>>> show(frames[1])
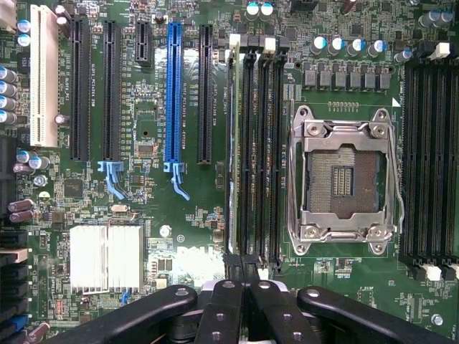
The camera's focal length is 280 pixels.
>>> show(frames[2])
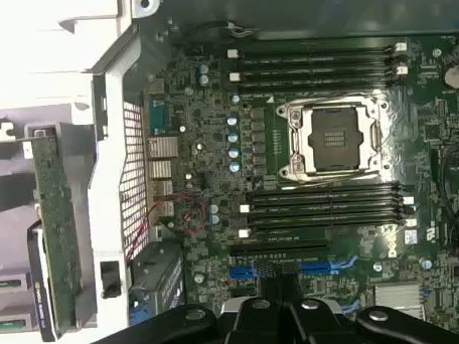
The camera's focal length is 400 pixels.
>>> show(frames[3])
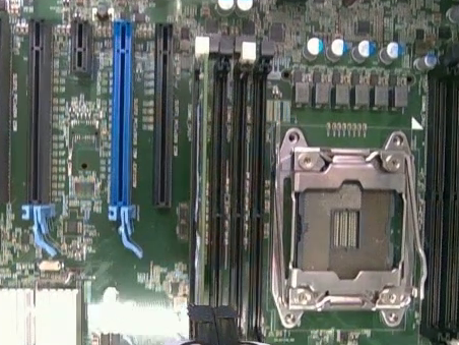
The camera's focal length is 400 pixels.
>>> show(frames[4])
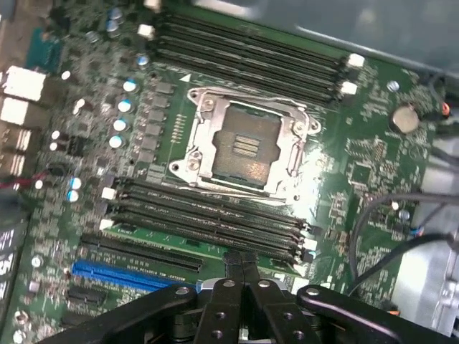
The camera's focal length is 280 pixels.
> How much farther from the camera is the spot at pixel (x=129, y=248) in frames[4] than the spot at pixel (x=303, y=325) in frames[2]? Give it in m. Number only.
0.10
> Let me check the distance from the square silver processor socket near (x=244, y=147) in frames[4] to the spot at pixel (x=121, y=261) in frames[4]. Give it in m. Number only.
0.13
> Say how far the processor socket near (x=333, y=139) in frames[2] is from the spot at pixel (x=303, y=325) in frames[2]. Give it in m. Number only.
0.27
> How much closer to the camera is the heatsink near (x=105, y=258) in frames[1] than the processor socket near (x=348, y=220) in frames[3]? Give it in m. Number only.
0.03
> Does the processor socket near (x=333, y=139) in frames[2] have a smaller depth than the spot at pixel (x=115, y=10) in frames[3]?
Nope.
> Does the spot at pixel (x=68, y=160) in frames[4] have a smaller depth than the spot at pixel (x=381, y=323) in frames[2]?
Nope.
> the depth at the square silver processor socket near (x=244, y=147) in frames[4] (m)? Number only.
0.21
